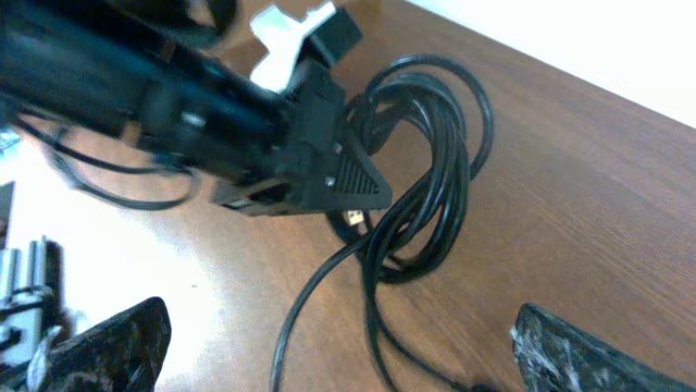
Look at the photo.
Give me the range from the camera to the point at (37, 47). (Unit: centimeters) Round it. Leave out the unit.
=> 13
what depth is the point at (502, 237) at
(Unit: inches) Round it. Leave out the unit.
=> 14
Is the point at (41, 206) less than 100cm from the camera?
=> yes
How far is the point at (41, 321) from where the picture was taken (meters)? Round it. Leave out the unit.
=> 0.34
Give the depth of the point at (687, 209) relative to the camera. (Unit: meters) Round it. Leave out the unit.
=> 0.36
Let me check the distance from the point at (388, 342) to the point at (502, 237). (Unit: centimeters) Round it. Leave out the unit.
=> 16
